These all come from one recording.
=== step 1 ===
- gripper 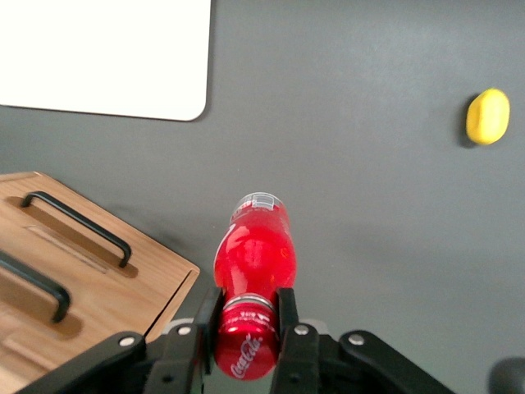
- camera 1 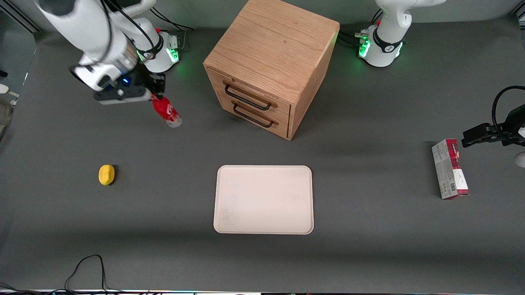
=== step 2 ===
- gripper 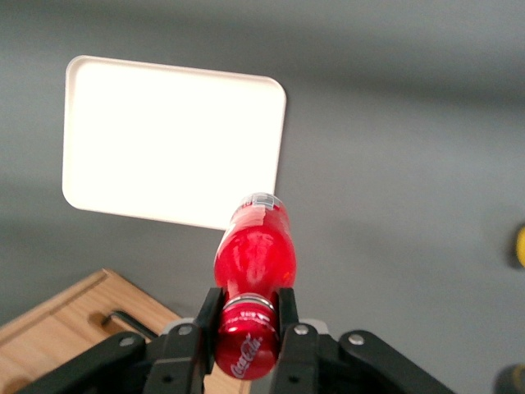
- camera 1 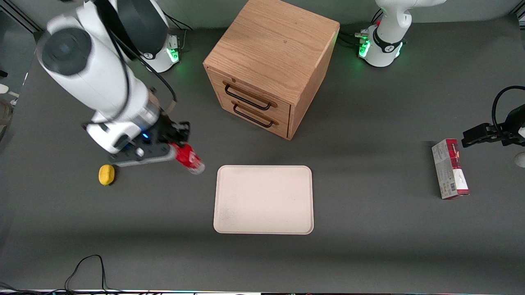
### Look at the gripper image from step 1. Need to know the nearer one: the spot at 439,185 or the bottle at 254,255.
bottle at 254,255

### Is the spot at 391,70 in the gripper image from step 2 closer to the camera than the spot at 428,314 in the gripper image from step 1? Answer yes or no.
Yes

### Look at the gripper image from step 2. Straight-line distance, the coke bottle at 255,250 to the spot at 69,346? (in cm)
40.8

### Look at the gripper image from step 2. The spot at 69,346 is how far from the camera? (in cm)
42.3

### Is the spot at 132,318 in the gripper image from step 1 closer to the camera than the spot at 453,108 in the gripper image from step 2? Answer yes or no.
Yes

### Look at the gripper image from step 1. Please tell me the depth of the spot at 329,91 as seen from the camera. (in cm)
52.8

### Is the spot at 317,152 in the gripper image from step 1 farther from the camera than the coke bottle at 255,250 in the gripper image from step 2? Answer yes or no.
Yes

